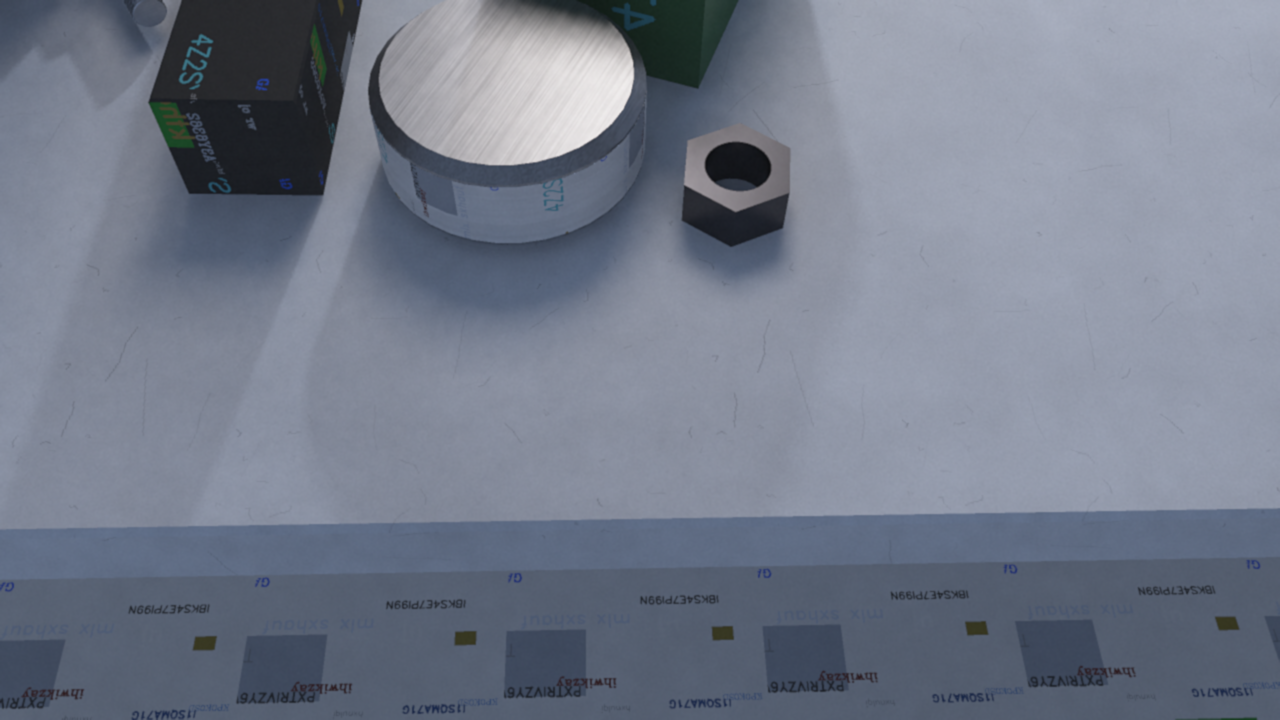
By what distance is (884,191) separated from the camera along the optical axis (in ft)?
1.25

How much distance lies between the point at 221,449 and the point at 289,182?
92 mm

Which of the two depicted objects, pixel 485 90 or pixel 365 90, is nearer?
pixel 485 90

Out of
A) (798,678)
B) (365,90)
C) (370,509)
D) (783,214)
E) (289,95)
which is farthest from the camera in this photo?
(798,678)

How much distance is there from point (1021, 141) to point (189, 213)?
0.27m

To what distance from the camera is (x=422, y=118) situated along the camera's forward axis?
346mm

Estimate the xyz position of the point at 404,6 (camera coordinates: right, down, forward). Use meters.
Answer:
(-0.085, -0.128, 0.426)

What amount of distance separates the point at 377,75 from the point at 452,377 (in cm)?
9.7

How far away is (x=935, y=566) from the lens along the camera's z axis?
4.092 ft

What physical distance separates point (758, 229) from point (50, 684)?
106.8 cm

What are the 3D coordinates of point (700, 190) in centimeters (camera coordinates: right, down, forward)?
(1.8, -5.1, 35.7)

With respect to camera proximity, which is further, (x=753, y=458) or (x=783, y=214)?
(x=783, y=214)

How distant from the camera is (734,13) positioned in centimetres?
42.7

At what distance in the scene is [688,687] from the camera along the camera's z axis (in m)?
1.17

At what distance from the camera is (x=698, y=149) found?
1.201 feet

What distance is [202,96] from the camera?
341 millimetres

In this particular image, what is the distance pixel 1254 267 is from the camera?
36.6 cm
